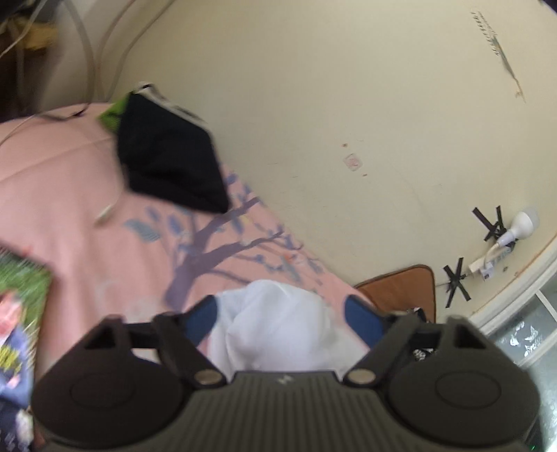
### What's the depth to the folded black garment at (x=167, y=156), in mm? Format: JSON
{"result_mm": 306}

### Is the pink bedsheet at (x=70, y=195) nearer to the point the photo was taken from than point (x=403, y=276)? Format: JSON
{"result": true}

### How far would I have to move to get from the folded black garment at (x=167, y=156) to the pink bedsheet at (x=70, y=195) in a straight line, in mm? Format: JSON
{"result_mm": 146}

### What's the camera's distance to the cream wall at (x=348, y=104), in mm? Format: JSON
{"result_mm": 451}

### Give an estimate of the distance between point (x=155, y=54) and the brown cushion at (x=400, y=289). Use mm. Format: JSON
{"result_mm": 831}

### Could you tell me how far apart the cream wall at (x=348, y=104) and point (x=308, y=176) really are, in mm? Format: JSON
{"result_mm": 172}

